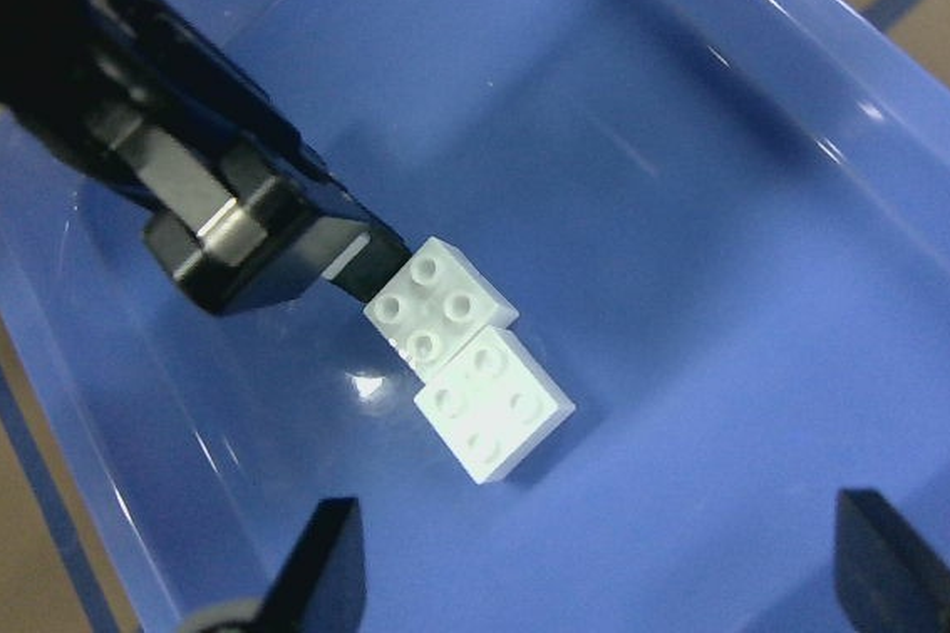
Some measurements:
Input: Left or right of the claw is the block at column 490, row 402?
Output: left
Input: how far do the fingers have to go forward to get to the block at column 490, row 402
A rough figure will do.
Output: 6 centimeters
